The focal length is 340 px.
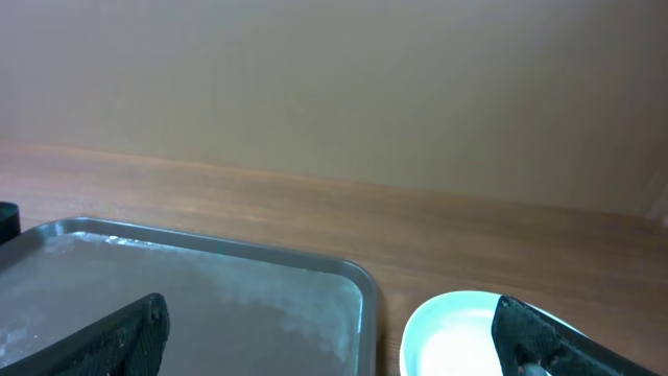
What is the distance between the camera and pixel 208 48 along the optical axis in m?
0.558

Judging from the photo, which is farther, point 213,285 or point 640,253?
point 640,253

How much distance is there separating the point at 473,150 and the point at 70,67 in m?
0.728

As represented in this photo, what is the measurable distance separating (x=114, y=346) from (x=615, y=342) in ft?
1.459

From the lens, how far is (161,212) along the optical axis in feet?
1.577

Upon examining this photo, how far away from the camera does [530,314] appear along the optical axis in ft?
0.259

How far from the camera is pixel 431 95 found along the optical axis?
55.2 centimetres

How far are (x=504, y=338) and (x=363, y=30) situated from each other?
0.514 meters

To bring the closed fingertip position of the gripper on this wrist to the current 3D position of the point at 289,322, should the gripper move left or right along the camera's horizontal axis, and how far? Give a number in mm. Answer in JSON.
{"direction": "left", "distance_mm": 39}

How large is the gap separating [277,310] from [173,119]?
0.445 metres

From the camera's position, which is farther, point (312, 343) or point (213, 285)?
point (213, 285)

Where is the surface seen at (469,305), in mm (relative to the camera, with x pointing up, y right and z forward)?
(-118, 138, 336)

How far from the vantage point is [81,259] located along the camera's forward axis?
0.372m

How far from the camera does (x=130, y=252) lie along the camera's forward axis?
39.0cm

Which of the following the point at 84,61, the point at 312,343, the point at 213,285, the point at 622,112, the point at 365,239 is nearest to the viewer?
the point at 312,343

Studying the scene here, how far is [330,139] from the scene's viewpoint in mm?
604

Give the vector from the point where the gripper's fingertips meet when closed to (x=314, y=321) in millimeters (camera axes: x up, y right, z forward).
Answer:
(-94, -15, 230)

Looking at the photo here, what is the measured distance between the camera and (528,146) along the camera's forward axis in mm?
571

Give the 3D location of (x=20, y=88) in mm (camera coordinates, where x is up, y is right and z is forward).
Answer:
(184, -581, 628)

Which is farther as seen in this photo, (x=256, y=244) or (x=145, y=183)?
(x=145, y=183)

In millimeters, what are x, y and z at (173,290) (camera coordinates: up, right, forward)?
(-106, -160, 343)

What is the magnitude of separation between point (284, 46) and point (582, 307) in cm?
53.7

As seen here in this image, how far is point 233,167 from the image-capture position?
64.4 centimetres

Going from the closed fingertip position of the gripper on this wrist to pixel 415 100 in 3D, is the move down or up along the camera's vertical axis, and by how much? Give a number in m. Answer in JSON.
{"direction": "up", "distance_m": 0.177}

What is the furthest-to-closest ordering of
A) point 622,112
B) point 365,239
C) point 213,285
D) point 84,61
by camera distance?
point 84,61 > point 622,112 > point 365,239 > point 213,285

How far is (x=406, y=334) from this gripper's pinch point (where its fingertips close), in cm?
22.8

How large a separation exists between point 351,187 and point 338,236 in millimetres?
164
